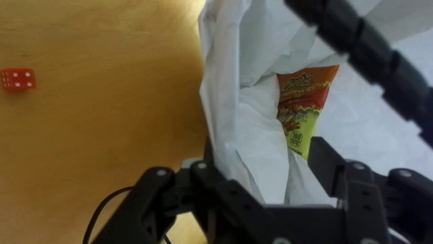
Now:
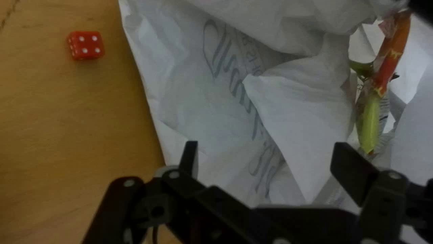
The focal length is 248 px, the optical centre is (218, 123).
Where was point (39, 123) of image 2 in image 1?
out of view
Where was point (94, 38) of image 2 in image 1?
[27, 74]
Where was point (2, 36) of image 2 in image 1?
out of view
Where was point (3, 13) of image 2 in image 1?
out of view
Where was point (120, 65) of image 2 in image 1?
[50, 95]
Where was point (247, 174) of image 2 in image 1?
hidden
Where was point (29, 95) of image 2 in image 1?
out of view
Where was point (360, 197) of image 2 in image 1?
on the gripper
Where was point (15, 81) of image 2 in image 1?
out of view
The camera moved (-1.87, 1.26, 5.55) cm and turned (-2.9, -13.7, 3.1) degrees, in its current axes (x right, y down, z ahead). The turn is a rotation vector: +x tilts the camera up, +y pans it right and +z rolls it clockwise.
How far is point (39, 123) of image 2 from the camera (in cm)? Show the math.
In image 1: out of view, so can't triangulate
Estimated depth: about 14.1 cm
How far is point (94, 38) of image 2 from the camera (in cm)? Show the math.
In image 1: (27, 74)
Lens distortion: small
With the camera's turn undone = (27, 74) rotated by (2.9, 13.7, -3.1) degrees = (105, 76)
Shift in y = 76 - 38 = 38 px
Pixels from centre = 76 - 123 = -47 px
Depth = (focal length * move down - pixels from centre * move ahead) / shift = (248 * 1.26 - (-47) * 5.55) / 38 = (312.48 - (-260.85)) / 38 = 573.33 / 38 = 15.1 cm
